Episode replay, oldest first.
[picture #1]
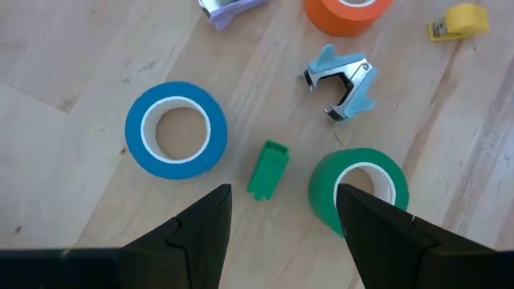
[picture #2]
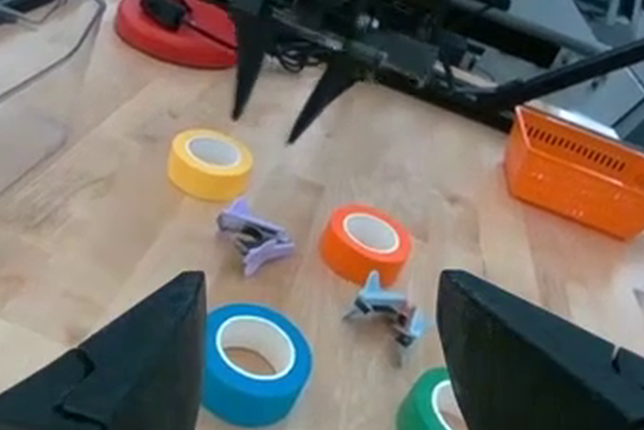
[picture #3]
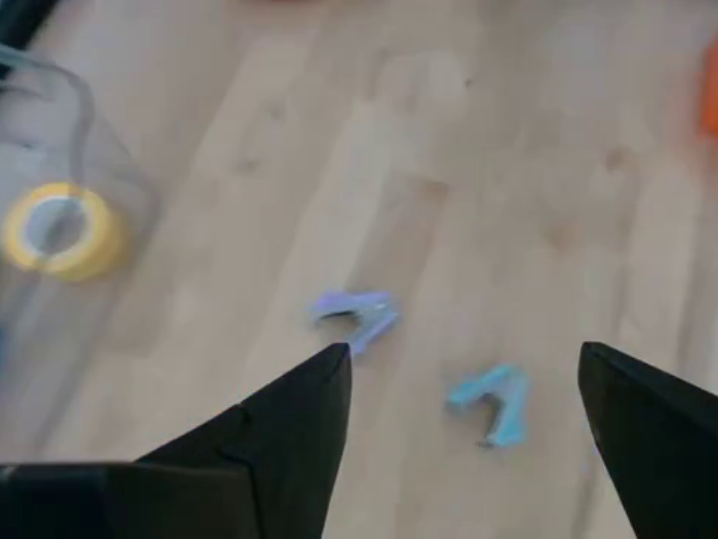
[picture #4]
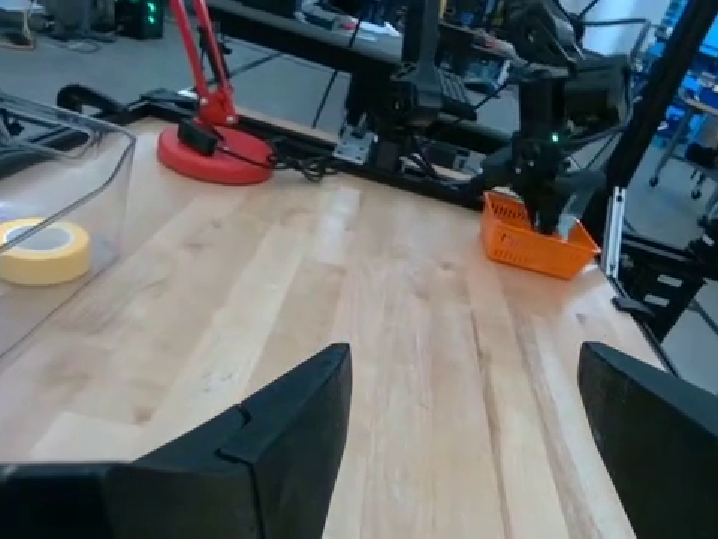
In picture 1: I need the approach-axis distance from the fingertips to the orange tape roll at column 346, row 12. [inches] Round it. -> 4
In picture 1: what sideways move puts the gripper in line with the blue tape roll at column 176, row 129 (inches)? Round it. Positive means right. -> -3
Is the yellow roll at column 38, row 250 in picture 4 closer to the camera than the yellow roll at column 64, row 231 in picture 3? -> No
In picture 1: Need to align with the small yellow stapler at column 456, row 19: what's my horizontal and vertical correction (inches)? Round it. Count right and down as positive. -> [5, -3]
